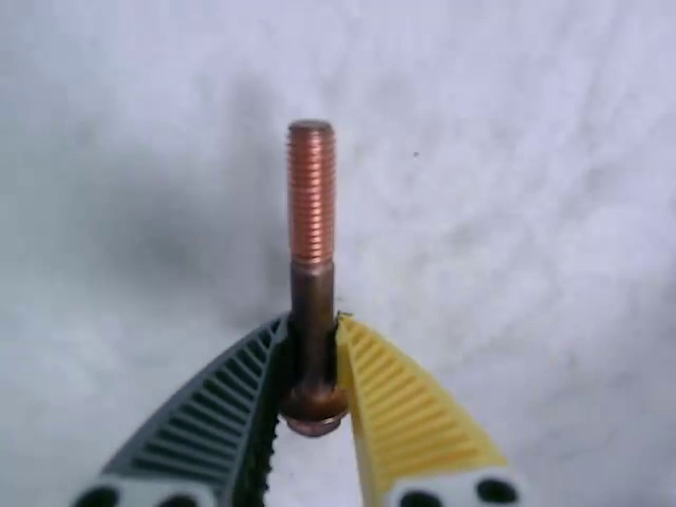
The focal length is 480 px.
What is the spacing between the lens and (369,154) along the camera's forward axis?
0.384 feet

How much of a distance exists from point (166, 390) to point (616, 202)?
148 millimetres

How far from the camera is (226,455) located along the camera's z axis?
83 mm

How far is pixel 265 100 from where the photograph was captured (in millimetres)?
110

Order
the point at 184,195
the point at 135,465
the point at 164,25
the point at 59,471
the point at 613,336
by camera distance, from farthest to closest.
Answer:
1. the point at 59,471
2. the point at 613,336
3. the point at 184,195
4. the point at 164,25
5. the point at 135,465

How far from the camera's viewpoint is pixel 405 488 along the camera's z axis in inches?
3.00

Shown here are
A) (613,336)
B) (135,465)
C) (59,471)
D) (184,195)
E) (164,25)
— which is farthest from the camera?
(59,471)

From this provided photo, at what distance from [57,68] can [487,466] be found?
120mm

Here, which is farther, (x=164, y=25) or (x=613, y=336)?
(x=613, y=336)

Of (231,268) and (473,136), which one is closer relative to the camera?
(473,136)

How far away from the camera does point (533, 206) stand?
125mm

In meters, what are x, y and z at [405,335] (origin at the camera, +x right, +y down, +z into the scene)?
(0.020, 0.025, 0.149)

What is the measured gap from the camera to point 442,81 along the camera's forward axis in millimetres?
108

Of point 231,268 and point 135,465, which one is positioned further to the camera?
point 231,268

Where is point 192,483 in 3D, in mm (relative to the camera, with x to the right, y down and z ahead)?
(-23, 36, 75)

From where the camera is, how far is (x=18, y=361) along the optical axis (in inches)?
6.10

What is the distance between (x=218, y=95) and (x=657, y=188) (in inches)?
4.39

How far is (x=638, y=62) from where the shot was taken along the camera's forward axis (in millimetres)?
105

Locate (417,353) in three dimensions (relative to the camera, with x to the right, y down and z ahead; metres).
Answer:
(0.025, 0.032, 0.153)

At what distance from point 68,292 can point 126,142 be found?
2.09 inches

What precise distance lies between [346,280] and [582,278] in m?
0.067

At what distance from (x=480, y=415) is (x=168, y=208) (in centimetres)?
12.4

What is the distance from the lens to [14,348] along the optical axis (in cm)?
15.2
